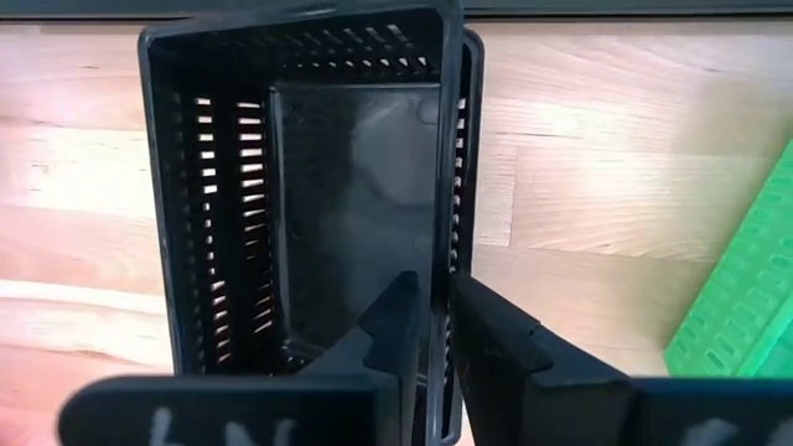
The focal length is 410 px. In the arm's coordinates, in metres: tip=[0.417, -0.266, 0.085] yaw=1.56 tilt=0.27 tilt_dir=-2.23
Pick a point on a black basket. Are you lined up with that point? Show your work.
Black basket: at (306, 99)
Going straight down, the gripper lands at: (456, 228)
Gap right in the picture ≈ -0.067 m
Gap up in the picture ≈ 0.057 m
Picture right, in the arm's axes = (cos(yaw), sin(yaw)) = (cos(1.56), sin(1.56)) = (0.011, 1.000)
Picture up, in the arm's axes = (-sin(yaw), cos(yaw)) = (-1.000, 0.011)
Move = gap right × picture right + gap up × picture up = -0.067 × (0.011, 1.000) + 0.057 × (-1.000, 0.011) = (-0.058, -0.066) m
New position = tip + move = (0.417, -0.266) + (-0.058, -0.066) = (0.359, -0.332) m
Length of the move = √((-0.058)² + (-0.066)²) = 0.088 m
Lined up (within 0.02 m)? 0.088 ≥ 0.02, so no
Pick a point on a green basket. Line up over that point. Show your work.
Green basket: at (734, 336)
Going straight down, the gripper lands at: (456, 228)
Gap right in the picture ≈ 0.104 m
Gap up in the picture ≈ -0.029 m
Picture right, in the arm's axes = (cos(yaw), sin(yaw)) = (cos(1.56), sin(1.56)) = (0.011, 1.000)
Picture up, in the arm's axes = (-sin(yaw), cos(yaw)) = (-1.000, 0.011)
Move = gap right × picture right + gap up × picture up = 0.104 × (0.011, 1.000) + (-0.029) × (-1.000, 0.011) = (0.030, 0.104) m
New position = tip + move = (0.417, -0.266) + (0.030, 0.104) = (0.447, -0.162) m
Length of the move = √(0.030² + 0.104²) = 0.108 m
Lined up to begin with (within 0.02 m)? 0.108 ≥ 0.02, so no
